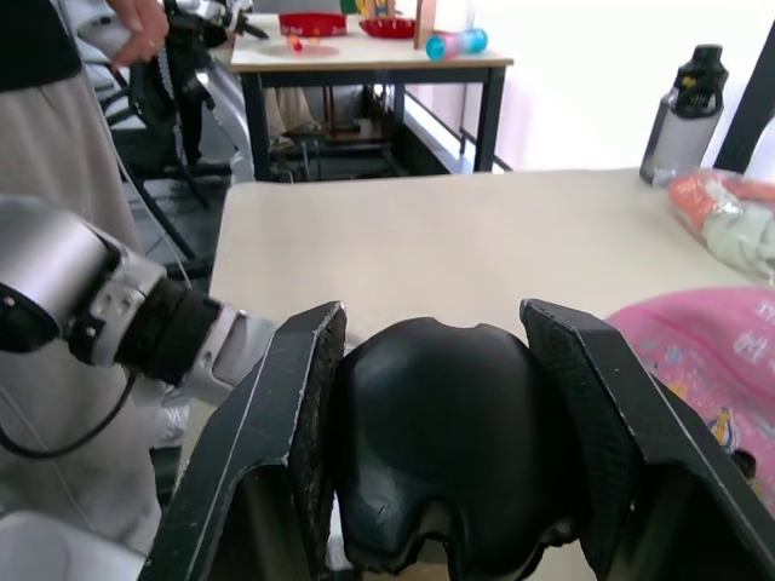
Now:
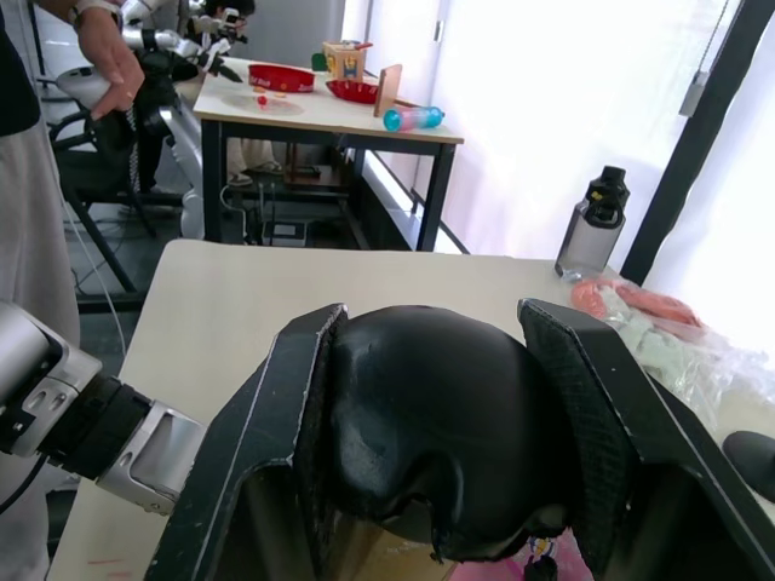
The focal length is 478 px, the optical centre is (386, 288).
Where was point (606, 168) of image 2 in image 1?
[697, 49]
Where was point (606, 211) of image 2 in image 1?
[700, 97]
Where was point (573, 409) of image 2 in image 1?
on the gripper
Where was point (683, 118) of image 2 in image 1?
out of view
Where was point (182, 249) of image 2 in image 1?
[240, 193]
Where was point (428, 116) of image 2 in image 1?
[472, 40]
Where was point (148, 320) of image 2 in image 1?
[218, 261]
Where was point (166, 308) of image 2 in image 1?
[234, 248]
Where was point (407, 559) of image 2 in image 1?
on the gripper
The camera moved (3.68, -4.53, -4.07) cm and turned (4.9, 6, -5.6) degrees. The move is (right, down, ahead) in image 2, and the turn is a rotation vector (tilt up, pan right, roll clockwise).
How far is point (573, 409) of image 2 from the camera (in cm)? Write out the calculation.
Match in image 1: it moves with the camera, so can't triangulate
Depth by eye ≈ 7.1 cm
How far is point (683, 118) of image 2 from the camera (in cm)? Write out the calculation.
Match in image 1: out of view, so can't triangulate
Depth by eye ≈ 89.1 cm
